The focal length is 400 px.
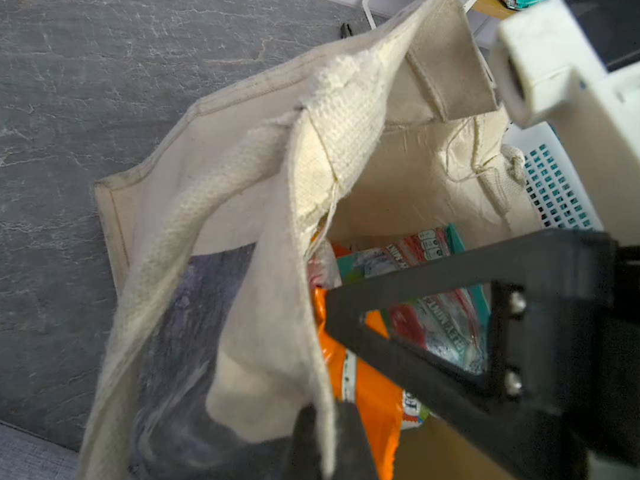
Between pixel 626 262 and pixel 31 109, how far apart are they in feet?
1.455

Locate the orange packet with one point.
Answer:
(365,420)

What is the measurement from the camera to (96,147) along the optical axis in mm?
370

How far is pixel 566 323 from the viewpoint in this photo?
0.111 meters

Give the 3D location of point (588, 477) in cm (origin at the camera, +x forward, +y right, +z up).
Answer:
(9.4, 6.0, -4.9)

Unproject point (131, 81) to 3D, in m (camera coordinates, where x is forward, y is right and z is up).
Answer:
(0.417, -0.202, 0.160)

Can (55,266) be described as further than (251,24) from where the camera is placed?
No

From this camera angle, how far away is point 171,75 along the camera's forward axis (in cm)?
44.4

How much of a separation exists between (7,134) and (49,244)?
10.6 cm

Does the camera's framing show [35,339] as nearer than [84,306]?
Yes

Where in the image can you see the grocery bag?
(365, 141)

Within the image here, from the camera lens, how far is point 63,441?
10.95 inches

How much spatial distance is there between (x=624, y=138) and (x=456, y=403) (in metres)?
0.088

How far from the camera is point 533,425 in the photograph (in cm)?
11.4

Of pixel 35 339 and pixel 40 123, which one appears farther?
pixel 40 123

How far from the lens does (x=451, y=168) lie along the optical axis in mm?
277

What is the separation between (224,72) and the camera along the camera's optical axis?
482 mm

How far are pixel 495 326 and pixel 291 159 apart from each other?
3.11 inches

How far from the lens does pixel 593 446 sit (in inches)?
3.83
